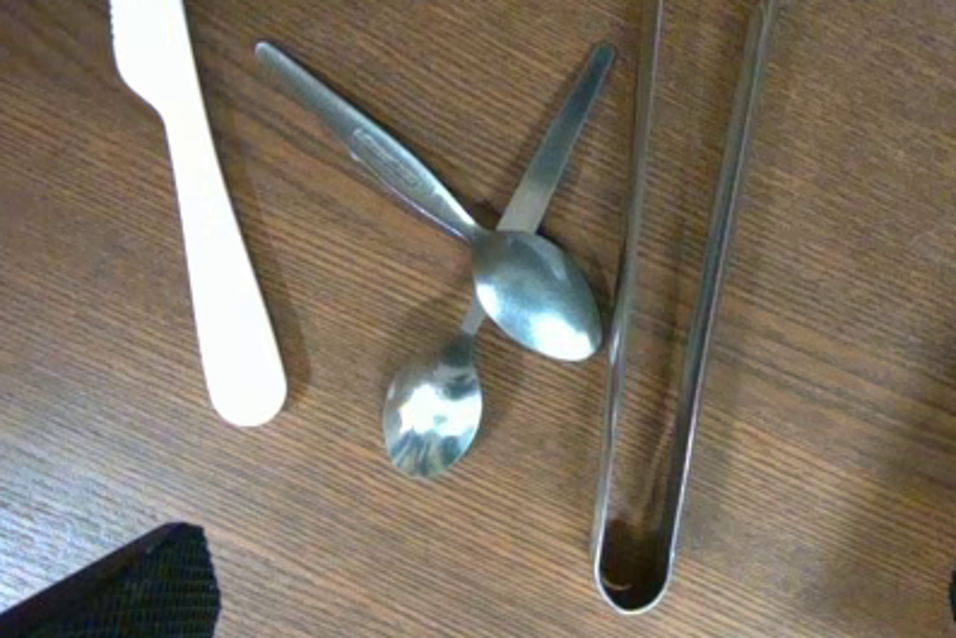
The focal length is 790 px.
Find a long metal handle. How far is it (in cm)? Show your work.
Pixel: (412, 184)
Edge pixels: (258, 45), (474, 236)
Span in the image = √((474 − 258)² + (236 − 45)²) = 288 px
Physical span ≈ 8.6 cm
Distance from the camera = focal length × physical span / span in the image = 790 × 8.6 / 288 = 23.6 cm
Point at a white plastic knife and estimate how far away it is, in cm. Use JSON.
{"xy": [242, 359], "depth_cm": 22.4}
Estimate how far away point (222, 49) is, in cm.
23.1
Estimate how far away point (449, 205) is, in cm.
22.9
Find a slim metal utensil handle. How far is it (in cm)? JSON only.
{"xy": [632, 595], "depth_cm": 23.0}
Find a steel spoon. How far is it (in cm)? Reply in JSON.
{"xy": [530, 285], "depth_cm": 22.1}
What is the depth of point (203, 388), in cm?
22.8
